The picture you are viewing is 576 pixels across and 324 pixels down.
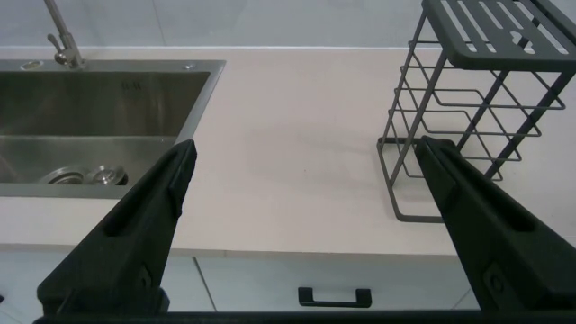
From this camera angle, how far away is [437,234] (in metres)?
0.348

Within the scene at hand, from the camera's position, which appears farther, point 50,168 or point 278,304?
point 50,168

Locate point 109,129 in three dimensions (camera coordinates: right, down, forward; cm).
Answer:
(-43.2, -9.3, 71.8)

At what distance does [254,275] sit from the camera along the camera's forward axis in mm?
383

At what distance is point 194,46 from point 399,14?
511 millimetres

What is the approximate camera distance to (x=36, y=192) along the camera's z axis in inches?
15.66

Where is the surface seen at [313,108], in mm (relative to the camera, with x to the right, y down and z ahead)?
(52, -108, 541)

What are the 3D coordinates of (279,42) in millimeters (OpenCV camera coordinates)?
(-15, -315, 742)

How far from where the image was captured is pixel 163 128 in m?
0.712

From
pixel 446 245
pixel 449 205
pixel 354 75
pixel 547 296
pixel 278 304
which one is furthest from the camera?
pixel 354 75

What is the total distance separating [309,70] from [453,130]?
1.046 feet

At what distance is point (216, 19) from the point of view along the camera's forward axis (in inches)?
27.82

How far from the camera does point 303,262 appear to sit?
353 millimetres

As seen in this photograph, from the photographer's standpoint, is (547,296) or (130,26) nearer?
(547,296)

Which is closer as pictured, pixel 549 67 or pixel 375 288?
pixel 549 67

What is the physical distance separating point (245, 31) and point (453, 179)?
727mm

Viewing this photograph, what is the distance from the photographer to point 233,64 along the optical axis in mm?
676

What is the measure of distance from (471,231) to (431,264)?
11.12 inches

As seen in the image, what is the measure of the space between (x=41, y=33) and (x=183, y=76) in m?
0.421

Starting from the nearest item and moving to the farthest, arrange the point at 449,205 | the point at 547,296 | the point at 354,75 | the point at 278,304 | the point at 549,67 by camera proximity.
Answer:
the point at 547,296 < the point at 449,205 < the point at 549,67 < the point at 278,304 < the point at 354,75

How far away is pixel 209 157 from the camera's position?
17.45 inches

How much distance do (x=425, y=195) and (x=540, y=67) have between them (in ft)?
0.644

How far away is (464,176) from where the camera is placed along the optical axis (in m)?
0.102
